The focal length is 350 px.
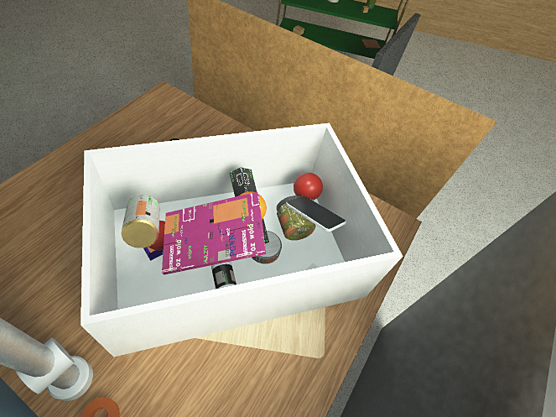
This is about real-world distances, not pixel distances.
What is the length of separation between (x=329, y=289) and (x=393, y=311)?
1069mm

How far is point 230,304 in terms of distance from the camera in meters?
0.658

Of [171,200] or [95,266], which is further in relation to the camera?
[171,200]

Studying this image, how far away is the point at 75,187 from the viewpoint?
0.954 metres

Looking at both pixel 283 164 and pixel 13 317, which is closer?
pixel 13 317

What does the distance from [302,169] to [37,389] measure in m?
0.787

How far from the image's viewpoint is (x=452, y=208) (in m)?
2.112

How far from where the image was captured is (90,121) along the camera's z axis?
2.126 m

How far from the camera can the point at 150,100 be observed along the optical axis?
1211mm

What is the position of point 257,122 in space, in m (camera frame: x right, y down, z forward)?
(-0.087, -0.349, 1.419)

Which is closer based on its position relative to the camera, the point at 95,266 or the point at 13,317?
the point at 95,266

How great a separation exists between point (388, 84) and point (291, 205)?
1.549ft

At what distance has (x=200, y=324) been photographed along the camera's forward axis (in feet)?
2.313

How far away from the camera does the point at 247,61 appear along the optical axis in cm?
123.9

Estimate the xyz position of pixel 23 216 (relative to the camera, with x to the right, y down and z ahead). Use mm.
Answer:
(-674, 22, 878)

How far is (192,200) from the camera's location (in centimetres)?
98.2

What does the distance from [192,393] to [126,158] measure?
536mm
